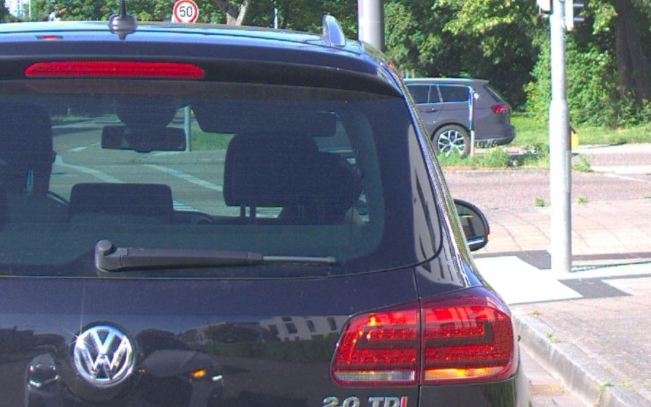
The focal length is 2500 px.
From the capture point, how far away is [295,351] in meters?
4.70

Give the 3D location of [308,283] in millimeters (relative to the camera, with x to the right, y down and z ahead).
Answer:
(-32, 150, 4753)

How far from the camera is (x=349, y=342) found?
4.80 metres

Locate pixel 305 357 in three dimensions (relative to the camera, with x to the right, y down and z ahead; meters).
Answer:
(-0.04, 0.29, 4.72)

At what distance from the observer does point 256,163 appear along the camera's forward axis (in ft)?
15.6

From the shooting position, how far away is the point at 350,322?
15.9ft

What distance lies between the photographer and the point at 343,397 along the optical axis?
4.72 metres

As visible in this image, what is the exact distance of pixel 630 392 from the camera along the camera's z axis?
39.0ft

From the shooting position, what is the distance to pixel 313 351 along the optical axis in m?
4.74

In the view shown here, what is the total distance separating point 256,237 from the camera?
15.6ft

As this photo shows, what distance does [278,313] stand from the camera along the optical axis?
467 cm

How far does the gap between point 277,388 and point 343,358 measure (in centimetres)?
13

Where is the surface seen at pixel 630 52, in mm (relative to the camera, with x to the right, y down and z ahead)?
(7157, -3521, 58963)

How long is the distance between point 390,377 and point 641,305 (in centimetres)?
1208

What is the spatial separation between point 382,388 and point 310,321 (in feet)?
0.62

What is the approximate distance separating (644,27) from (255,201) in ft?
156

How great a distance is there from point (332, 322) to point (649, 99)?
47573mm

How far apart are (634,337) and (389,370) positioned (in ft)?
31.9
